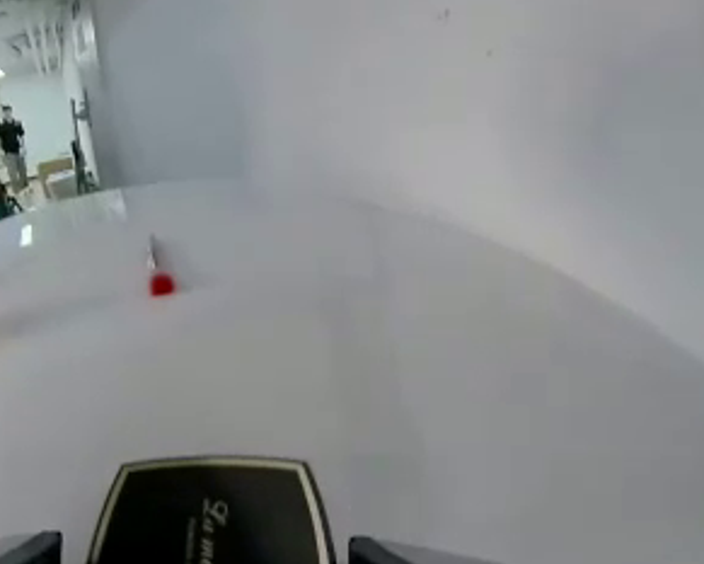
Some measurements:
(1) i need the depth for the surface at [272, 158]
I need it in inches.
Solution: 27.2 inches
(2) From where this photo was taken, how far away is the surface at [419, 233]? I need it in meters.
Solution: 0.392 meters
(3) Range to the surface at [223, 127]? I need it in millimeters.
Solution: 822 millimeters
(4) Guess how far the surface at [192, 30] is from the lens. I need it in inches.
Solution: 32.4 inches
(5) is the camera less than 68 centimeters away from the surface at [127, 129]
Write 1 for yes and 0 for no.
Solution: 0
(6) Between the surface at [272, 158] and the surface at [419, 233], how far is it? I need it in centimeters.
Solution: 40.8 centimeters
